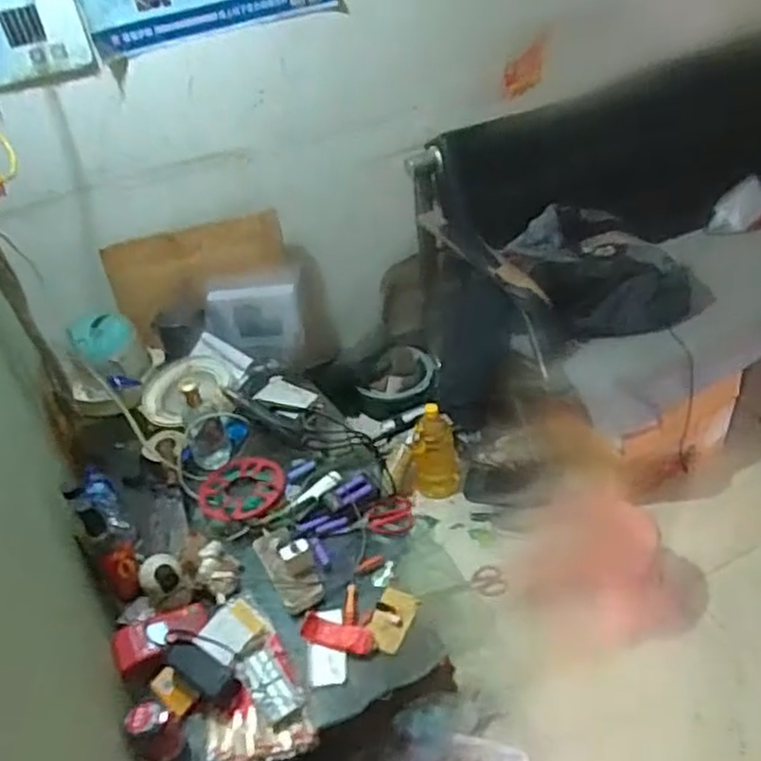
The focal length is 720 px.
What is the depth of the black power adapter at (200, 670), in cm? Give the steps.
Edges: (166, 647), (230, 691)
Real size ~ 12.9 cm
Size in pixels = sqrt((230 - 166)**2 + (691 - 647)**2) = 78 px
Depth = focal length * real size / size in pixels = 720 * 12.9 / 78 = 119.1 cm
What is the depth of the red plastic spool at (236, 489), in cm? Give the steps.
Edges: (198, 489), (285, 489)
Real size ~ 18.7 cm
Size in pixels = 285 - 198 = 87 px
Depth = focal length * real size / size in pixels = 720 * 18.7 / 87 = 154.8 cm
